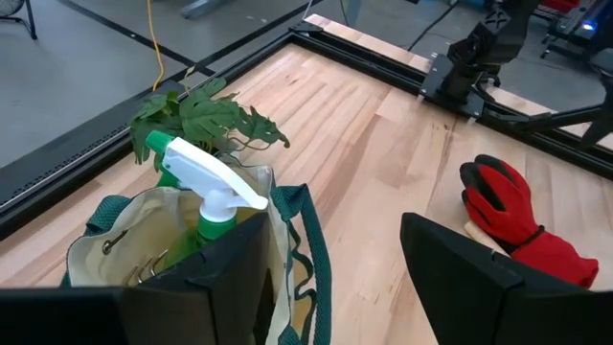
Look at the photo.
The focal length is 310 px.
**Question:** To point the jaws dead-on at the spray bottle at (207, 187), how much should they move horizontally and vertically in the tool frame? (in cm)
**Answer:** Left 7.8 cm, down 2.2 cm.

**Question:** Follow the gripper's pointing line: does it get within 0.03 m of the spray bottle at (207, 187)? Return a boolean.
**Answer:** False

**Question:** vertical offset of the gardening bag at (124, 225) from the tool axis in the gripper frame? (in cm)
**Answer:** Down 4.6 cm.

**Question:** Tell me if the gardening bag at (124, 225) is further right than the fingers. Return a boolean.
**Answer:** False

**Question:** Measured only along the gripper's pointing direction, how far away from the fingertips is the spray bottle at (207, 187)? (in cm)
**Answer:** Approximately 9.3 cm.

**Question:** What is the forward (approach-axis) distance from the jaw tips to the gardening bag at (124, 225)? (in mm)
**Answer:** Approximately 84 mm.

